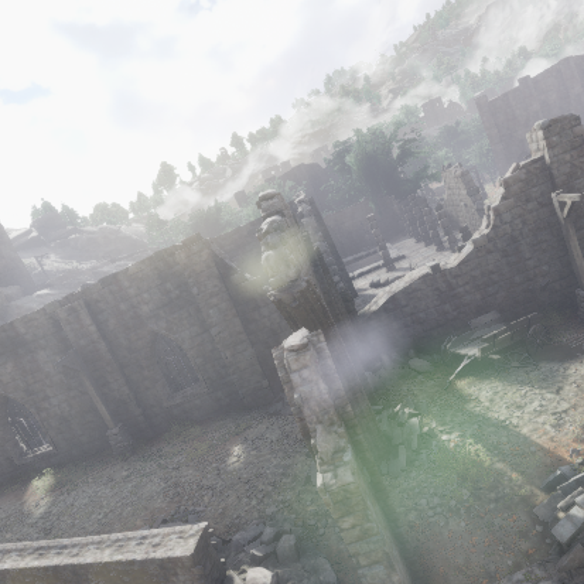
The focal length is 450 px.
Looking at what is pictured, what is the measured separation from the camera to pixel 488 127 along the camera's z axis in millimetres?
55267

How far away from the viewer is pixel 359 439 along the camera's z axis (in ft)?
26.6

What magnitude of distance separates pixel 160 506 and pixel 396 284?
37.8 feet

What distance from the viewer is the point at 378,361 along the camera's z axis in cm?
1767

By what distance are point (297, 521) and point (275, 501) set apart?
1.12 meters

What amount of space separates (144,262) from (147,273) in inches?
18.1

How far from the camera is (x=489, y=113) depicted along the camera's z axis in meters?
54.7

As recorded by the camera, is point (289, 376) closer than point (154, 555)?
Yes

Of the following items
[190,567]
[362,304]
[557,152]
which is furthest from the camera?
[362,304]

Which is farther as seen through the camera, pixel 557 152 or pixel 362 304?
pixel 362 304

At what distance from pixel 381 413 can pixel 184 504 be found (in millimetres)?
6538

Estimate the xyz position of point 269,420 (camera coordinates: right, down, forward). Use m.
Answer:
(-0.82, 4.91, 17.07)

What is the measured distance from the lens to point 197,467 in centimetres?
1536

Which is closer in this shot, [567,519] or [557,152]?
[567,519]

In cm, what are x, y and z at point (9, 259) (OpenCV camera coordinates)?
(-3088, -346, 5096)

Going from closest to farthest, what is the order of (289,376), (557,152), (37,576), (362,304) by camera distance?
1. (289,376)
2. (37,576)
3. (557,152)
4. (362,304)

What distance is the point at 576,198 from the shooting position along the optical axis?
13.8 meters

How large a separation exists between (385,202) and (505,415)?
117 ft

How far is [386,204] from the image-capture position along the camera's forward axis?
45462 mm

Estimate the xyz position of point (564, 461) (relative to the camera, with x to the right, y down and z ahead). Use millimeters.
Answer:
(6189, 3850, 9901)

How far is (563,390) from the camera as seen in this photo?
1213 centimetres

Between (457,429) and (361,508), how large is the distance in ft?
20.4

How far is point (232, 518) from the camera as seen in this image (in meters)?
12.3
